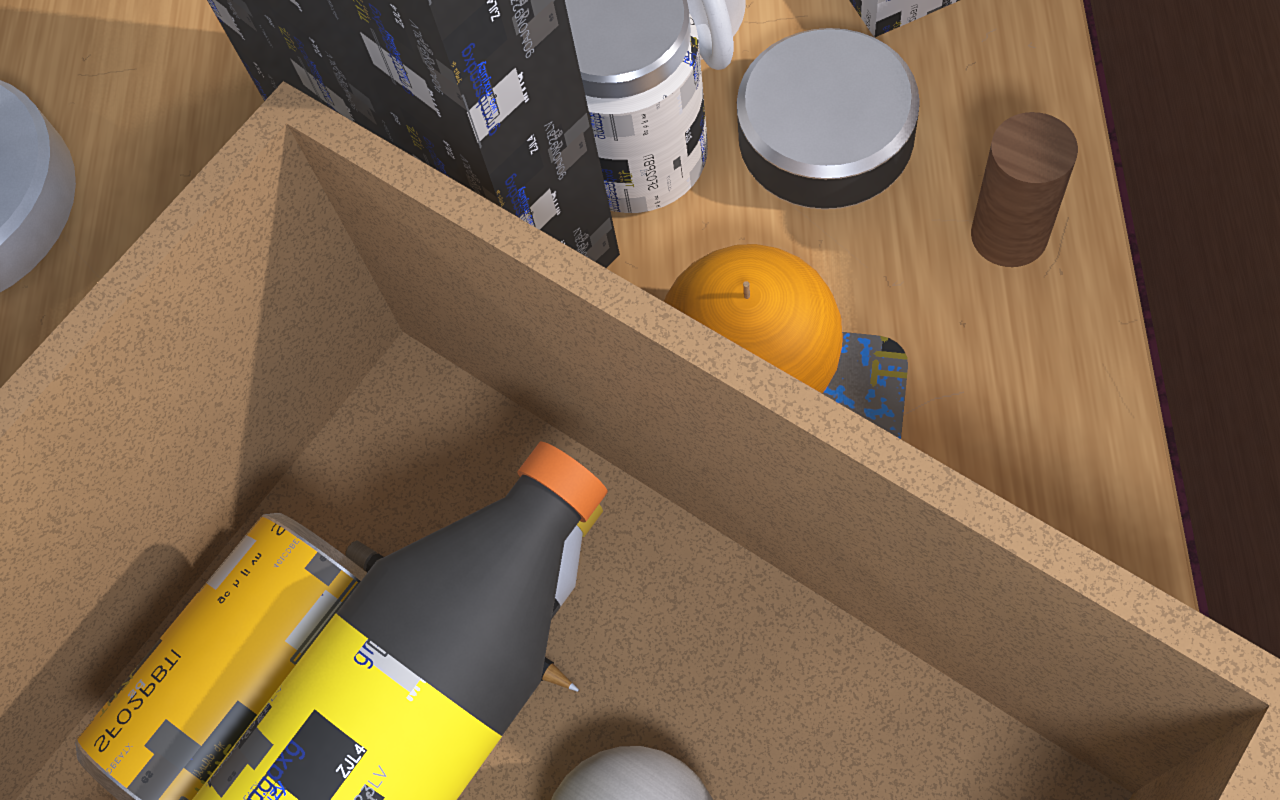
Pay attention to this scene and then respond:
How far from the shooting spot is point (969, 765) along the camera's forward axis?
0.548m

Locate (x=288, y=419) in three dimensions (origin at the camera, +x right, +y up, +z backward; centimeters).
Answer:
(-15.4, -0.9, -60.7)

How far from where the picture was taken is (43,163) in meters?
0.677

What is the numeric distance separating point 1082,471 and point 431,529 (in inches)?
11.18

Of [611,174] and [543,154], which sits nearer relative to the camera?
[543,154]

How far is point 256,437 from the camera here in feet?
1.943

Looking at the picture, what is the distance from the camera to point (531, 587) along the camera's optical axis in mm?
461

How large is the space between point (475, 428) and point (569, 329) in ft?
0.483

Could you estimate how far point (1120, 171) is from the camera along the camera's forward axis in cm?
152.5

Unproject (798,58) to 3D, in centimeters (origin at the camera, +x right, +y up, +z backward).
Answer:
(7.5, 16.2, -65.6)

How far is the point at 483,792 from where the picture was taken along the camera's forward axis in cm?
56.2

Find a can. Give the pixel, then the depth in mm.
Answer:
(217, 664), 481 mm

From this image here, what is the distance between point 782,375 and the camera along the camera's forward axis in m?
0.441

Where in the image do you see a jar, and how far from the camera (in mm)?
(642, 97), 590 mm

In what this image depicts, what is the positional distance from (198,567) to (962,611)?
33.0cm

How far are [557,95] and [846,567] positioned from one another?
8.31 inches

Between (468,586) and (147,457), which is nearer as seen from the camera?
(468,586)

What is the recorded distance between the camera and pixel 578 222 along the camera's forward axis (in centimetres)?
60.8

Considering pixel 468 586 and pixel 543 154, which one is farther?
pixel 543 154
